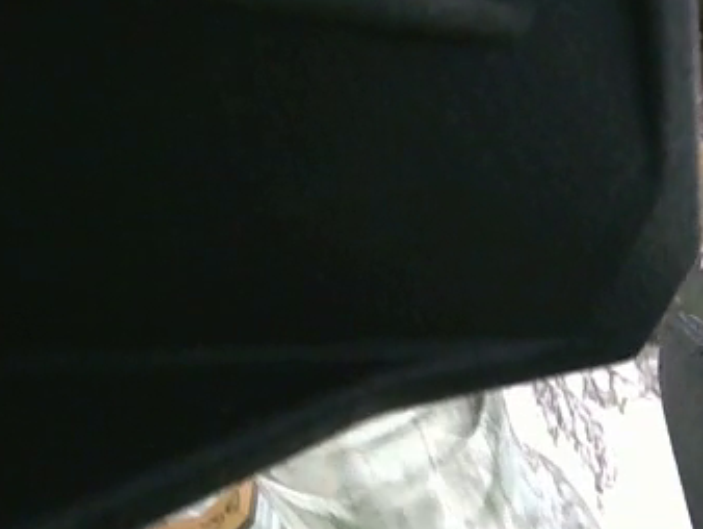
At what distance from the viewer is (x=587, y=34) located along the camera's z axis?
0.042 metres

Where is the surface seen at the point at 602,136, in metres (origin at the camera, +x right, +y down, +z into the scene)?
(0.014, -0.007, 0.045)

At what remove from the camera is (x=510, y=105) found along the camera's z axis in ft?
0.140

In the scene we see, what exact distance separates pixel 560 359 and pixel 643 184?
0.54 inches

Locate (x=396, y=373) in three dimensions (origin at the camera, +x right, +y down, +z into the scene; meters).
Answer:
(0.003, 0.006, 0.048)

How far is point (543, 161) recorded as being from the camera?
0.045 metres

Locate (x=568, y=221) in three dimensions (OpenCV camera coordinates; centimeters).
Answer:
(1.3, -0.3, 4.7)

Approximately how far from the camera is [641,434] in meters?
0.348

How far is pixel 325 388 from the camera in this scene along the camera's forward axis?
46 mm

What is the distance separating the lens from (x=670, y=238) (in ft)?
0.173

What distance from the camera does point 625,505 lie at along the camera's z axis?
1.090 ft

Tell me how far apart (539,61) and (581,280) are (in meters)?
0.015

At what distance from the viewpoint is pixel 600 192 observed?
47 mm

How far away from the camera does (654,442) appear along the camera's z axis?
0.344 meters

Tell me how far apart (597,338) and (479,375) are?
0.41 inches
